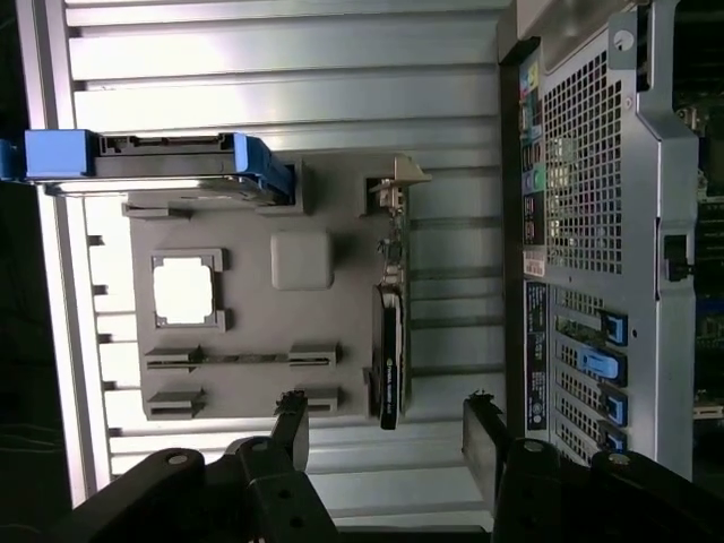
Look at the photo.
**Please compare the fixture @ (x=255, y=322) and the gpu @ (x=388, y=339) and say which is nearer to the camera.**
gpu

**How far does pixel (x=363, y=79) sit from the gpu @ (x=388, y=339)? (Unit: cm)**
20.2

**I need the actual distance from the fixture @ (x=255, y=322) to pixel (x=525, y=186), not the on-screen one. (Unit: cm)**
23.1

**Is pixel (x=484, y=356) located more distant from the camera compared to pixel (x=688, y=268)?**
yes

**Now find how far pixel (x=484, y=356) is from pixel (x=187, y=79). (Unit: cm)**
32.2

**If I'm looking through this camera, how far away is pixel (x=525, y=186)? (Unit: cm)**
32.7

